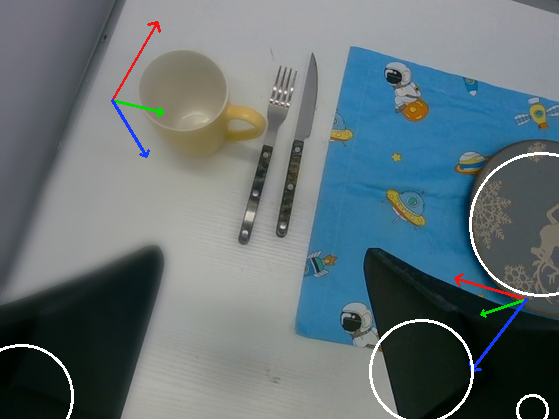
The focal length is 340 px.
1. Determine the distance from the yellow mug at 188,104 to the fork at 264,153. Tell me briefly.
My estimate is 0.100 m.
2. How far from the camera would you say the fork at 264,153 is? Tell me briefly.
Approximately 0.391 m.
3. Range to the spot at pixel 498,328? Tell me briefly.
Around 0.061 m.
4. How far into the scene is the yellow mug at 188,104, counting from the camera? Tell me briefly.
Depth: 0.380 m.
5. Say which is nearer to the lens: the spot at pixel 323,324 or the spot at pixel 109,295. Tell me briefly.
It looks like the spot at pixel 109,295 is nearer.
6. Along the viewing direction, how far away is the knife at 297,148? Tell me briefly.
Looks like 0.400 m.
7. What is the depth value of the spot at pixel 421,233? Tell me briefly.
The spot at pixel 421,233 sits about 0.398 m away.
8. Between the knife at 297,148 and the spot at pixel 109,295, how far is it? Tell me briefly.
Around 0.323 m.
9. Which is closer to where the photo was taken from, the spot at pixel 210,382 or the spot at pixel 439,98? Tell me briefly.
Closer: the spot at pixel 210,382
